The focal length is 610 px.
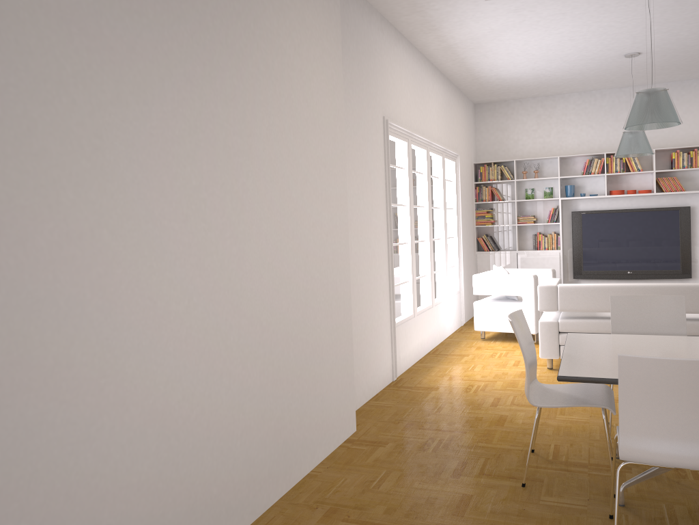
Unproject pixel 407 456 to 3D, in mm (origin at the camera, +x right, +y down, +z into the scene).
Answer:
(372, 1329, 3900)

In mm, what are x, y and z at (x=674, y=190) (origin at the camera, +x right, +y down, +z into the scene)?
(4794, -875, 8920)

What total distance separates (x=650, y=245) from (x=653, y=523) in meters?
7.14

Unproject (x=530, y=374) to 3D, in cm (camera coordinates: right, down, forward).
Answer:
(110, 75, 367)

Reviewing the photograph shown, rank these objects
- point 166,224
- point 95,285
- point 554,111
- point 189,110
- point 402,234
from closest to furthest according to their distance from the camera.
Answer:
point 95,285, point 166,224, point 189,110, point 402,234, point 554,111

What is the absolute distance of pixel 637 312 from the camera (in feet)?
14.0

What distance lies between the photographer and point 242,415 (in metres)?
3.03

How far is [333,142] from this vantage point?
4161 millimetres

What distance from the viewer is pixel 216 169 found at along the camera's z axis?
2.86 metres

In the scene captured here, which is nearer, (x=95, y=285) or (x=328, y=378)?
(x=95, y=285)

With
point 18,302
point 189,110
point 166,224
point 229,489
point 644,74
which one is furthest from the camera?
point 644,74

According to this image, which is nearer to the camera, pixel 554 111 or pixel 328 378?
pixel 328 378

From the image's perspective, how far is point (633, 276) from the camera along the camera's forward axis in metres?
9.32

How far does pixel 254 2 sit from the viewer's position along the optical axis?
322 centimetres

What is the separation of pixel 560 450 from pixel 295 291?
2.00m

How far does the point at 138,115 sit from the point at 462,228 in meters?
7.13

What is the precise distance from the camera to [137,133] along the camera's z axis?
7.78 ft

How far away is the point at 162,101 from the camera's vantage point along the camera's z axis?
252 centimetres

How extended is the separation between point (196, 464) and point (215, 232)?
3.42 ft

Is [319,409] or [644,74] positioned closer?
[319,409]

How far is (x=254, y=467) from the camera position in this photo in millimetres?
3122

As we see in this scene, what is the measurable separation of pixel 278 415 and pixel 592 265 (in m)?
7.49

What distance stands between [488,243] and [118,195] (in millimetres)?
8344
